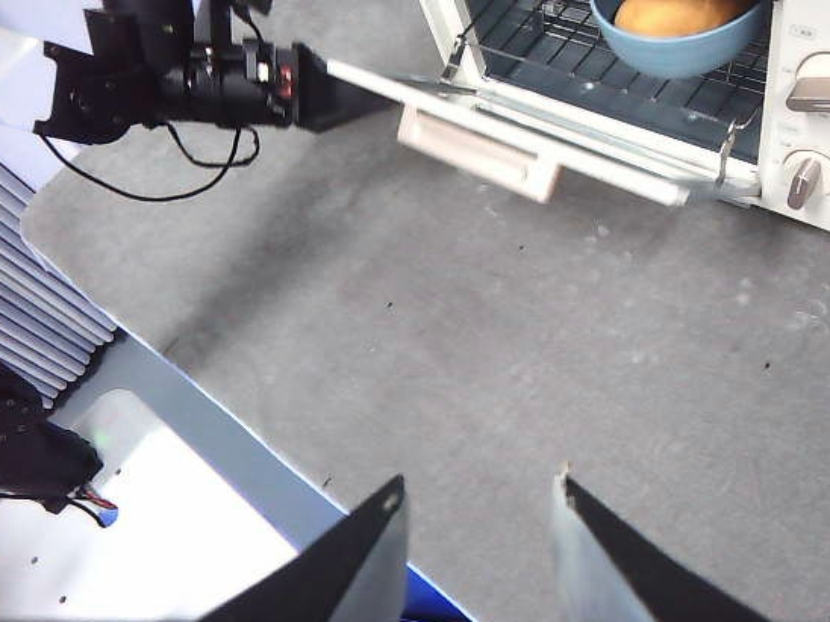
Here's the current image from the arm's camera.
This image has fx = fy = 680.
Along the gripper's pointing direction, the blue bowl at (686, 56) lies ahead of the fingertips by 13.8 inches.
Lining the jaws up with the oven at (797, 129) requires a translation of 7.6 inches to the right and 2.1 inches up.
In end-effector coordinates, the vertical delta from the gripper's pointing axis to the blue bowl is 3.7 inches up.
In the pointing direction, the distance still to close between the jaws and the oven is 12.7 inches.
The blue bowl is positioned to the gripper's right.
